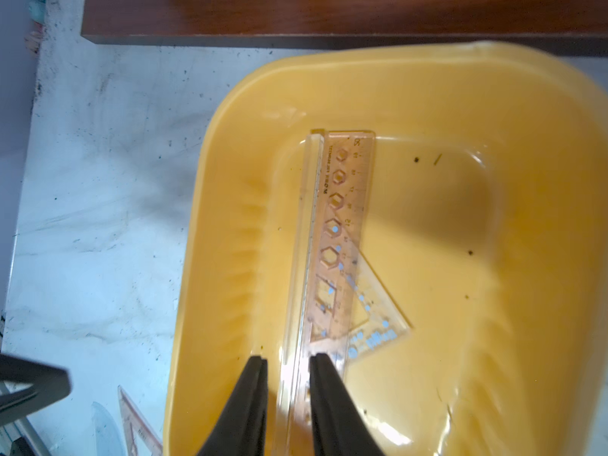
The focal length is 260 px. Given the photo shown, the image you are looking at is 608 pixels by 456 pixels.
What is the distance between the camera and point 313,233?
0.579 feet

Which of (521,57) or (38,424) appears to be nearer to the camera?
(521,57)

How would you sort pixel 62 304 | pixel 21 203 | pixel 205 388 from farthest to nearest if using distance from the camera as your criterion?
pixel 21 203
pixel 62 304
pixel 205 388

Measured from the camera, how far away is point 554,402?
3.65 inches

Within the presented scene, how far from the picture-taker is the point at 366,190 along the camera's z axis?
0.16 meters

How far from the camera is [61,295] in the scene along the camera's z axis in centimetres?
31.5

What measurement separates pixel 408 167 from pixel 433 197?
2.2 cm

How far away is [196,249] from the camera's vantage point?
0.463 ft

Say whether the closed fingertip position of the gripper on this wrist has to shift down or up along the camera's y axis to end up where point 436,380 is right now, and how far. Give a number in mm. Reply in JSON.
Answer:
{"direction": "down", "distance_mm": 32}

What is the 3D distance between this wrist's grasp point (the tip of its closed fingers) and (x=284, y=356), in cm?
9.9

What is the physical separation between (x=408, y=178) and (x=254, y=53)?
14.8cm

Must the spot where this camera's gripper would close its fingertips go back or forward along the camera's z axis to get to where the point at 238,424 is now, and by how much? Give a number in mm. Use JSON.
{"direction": "back", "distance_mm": 33}

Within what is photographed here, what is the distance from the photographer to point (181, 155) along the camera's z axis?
0.23 meters

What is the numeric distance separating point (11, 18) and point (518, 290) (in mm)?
668

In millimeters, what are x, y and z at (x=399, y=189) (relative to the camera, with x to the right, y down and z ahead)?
(56, -22, 157)

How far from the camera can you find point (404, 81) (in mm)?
114

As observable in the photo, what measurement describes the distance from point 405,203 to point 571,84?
0.08m

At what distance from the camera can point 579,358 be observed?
0.08 meters

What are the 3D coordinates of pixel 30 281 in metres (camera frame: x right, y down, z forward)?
(-0.400, 0.074, 0.347)

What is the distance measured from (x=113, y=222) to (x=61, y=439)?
0.29 m

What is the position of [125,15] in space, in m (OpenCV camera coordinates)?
(-0.172, -0.192, 0.231)

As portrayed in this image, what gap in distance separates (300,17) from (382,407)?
0.777 feet

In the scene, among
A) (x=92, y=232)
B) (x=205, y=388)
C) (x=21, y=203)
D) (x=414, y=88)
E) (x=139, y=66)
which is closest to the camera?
(x=414, y=88)

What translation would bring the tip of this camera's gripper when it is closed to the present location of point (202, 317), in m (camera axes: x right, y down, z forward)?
(-0.057, 0.002, 0.059)

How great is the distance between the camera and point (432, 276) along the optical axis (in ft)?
0.50

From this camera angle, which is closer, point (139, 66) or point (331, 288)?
point (331, 288)

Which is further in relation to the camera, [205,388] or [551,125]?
[205,388]
